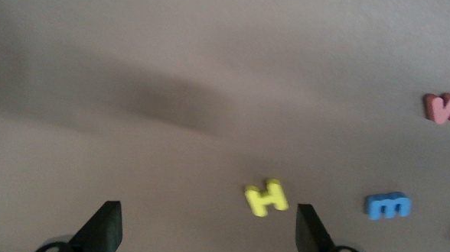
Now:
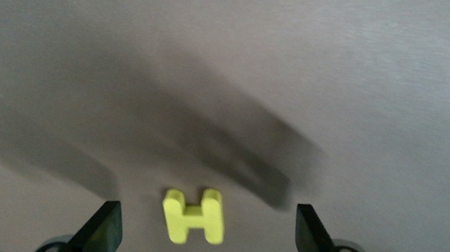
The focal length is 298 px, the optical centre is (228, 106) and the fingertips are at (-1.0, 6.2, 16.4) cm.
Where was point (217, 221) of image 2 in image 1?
[281, 196]
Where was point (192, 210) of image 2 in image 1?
[264, 193]
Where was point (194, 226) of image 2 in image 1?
[266, 203]
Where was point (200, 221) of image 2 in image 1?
[270, 199]
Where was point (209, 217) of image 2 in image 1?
[276, 195]
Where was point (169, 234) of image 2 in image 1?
[253, 212]
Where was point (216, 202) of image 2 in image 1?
[278, 185]
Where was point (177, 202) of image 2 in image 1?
[254, 191]
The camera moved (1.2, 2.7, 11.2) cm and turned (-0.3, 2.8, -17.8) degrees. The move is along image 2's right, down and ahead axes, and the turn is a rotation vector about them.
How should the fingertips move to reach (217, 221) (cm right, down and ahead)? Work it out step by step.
Same point in image 1: (281, 196)
Lens distortion: small, but the point shifts too little to triangulate reliably
Depth ≈ 15.6 cm
Right of the camera = (x − centre x) × depth ÷ focal length = (217 − 228) × 15.6 ÷ 298 = -0.6 cm
Down from the camera = (y − centre y) × depth ÷ focal length = (221 − 106) × 15.6 ÷ 298 = 6.0 cm
From the fingertips = (right, down, depth) − fingertips = (-0.6, 6.0, 15.6) − (-1.0, 6.2, 16.4) = (0.4, -0.2, -0.8) cm
Between the fingers? yes
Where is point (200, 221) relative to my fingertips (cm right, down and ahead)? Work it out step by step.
Same point in image 1: (270, 199)
Lens distortion: small
Without the rotation = (270, 199) rotated by (0.3, -2.8, 17.8) degrees = (225, 203)
Shift in x = 225 − 200 = 25 px
Pixels from centre = 225 − 228 = -3 px
Depth = (focal length × move right − pixels from centre × move ahead) ÷ shift = (298 × 1.2 − (-3) × 11.2) ÷ 25 = (357.6 − (-33.6)) ÷ 25 = 391.2 ÷ 25 = 15.6 cm
Right of the camera = (x − centre x) × depth ÷ focal length = (200 − 228) × 15.6 ÷ 298 = -1.5 cm
Down from the camera = (y − centre y) × depth ÷ focal length = (221 − 106) × 15.6 ÷ 298 = 6.0 cm
From the fingertips = (right, down, depth) − fingertips = (-1.5, 6.0, 15.6) − (-1.0, 6.2, 16.4) = (-0.5, -0.2, -0.8) cm
Between the fingers? yes
